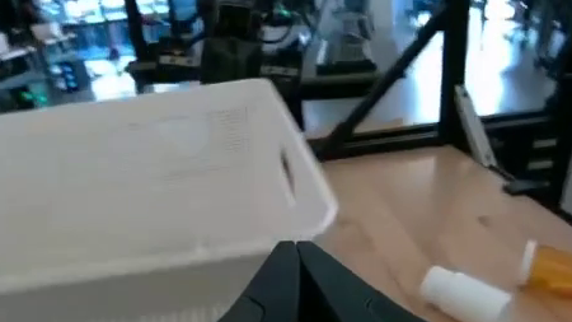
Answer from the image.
the spot at (566, 82) observed depth: 75 centimeters
viewer distance to the spot at (462, 42): 70 centimeters
closest between the spot at (239, 28) and the spot at (422, 91): The spot at (239, 28)
the spot at (71, 304) distance to camera: 13 centimeters
